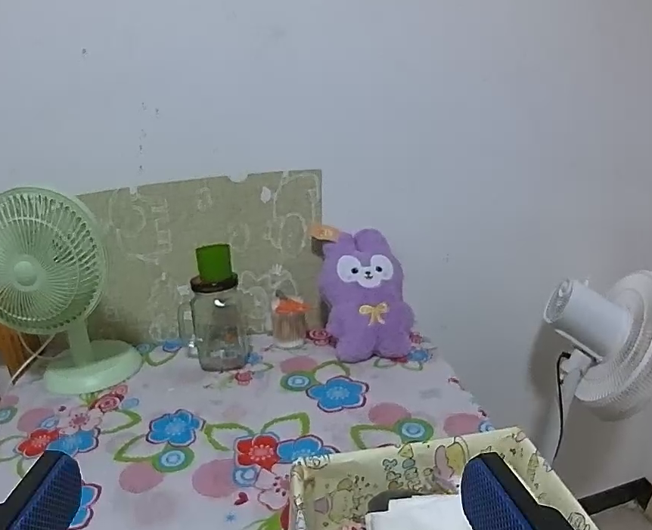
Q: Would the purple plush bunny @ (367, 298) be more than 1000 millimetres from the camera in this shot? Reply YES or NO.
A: NO
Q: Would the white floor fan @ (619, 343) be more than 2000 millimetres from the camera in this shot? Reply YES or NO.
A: NO
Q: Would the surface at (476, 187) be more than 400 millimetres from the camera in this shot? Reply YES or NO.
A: YES
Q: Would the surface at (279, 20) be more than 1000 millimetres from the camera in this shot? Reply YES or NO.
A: NO
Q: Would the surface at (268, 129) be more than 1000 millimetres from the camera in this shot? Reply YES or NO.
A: NO
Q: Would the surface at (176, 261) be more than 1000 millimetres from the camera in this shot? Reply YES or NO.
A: NO
